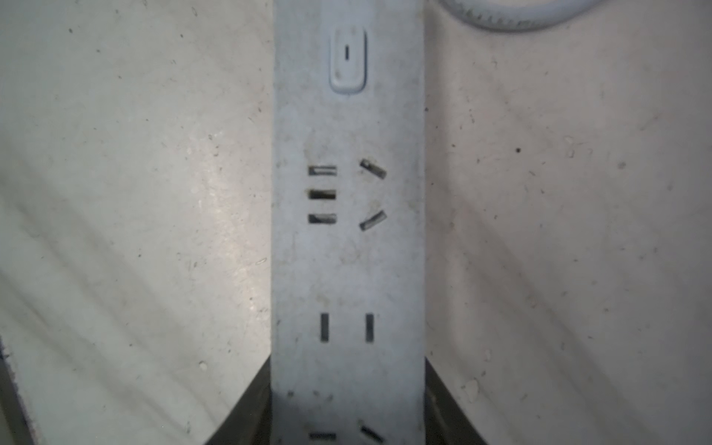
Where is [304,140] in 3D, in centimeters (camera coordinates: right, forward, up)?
(-1.2, 7.4, 2.3)

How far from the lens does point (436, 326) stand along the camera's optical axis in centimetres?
10.8

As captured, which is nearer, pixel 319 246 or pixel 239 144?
pixel 319 246

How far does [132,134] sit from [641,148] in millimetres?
220

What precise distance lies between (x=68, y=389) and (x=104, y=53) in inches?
5.40

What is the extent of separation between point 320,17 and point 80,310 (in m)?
0.15

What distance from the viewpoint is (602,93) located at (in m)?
0.11

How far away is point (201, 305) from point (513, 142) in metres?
0.15

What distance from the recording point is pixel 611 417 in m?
0.11

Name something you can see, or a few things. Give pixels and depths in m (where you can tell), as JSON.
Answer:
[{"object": "strip", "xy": [347, 246], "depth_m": 0.073}, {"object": "cord", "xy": [513, 20]}]

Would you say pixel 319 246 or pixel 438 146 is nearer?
pixel 319 246

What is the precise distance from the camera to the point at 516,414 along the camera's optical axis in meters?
0.11

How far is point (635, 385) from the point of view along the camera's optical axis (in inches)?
4.29

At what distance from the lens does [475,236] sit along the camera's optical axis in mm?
108

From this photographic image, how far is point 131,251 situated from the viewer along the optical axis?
108 millimetres

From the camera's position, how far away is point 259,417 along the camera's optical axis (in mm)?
68

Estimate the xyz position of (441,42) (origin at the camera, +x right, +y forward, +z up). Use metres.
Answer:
(0.041, 0.107, 0.072)
